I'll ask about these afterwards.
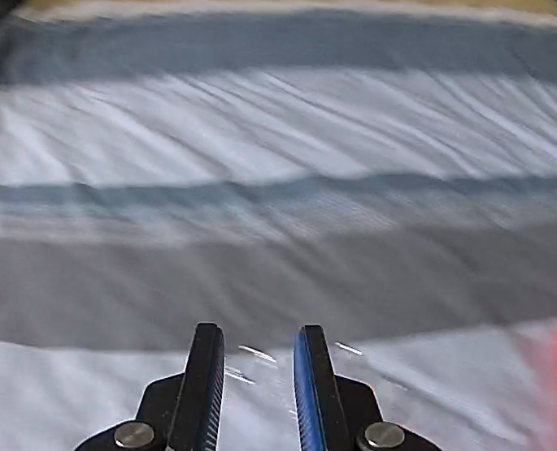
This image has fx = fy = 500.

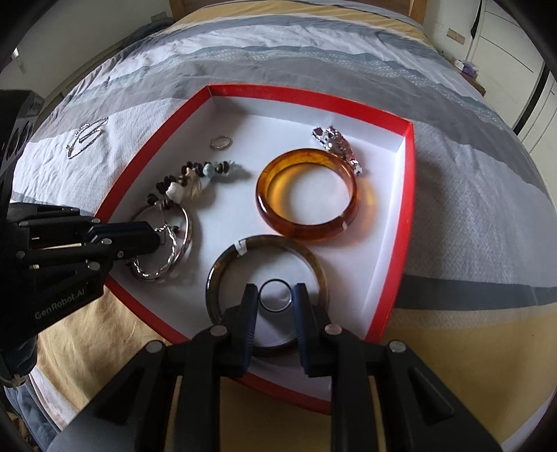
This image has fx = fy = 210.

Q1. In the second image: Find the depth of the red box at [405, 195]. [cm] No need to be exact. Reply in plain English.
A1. The red box at [405, 195] has a depth from the camera of 12 cm.

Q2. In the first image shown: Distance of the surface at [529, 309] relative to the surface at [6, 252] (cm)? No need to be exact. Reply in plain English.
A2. A string stretched from the surface at [6, 252] to the surface at [529, 309] would measure 61 cm.

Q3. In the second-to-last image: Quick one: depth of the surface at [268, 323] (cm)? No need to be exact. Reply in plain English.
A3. The distance between the lens and the surface at [268, 323] is 50 cm.

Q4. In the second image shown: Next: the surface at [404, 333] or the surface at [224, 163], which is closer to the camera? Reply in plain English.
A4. Comparing the surface at [404, 333] with the surface at [224, 163], the nearer to the camera is the surface at [404, 333].

